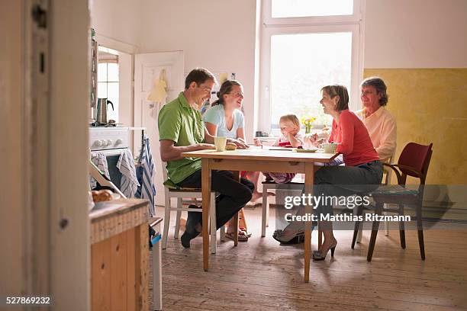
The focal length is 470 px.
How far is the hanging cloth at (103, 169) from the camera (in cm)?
349.0
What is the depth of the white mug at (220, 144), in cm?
303.9
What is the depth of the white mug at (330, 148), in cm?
305.7
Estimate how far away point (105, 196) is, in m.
1.551
